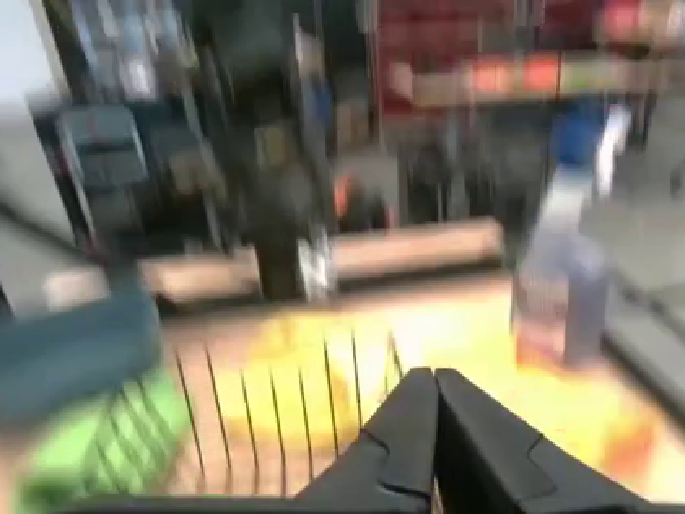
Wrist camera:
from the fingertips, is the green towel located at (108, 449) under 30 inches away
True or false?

true

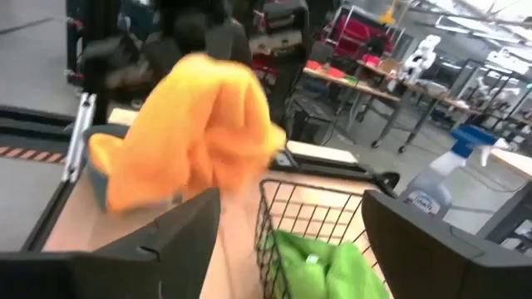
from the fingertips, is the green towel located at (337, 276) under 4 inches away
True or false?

false

